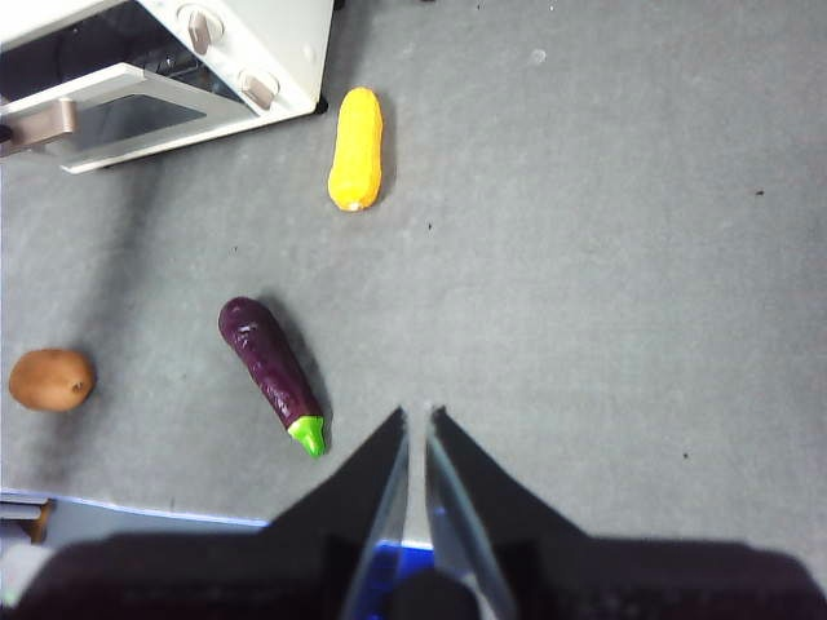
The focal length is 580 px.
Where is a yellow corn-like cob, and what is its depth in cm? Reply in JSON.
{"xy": [357, 149], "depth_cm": 52.3}
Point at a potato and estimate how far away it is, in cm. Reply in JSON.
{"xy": [52, 379], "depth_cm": 56.1}
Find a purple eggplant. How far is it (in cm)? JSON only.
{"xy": [268, 373], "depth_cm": 48.4}
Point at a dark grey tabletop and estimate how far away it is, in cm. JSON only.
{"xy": [620, 233], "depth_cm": 43.6}
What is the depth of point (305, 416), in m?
0.468
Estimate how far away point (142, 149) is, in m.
0.661
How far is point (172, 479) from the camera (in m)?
0.523
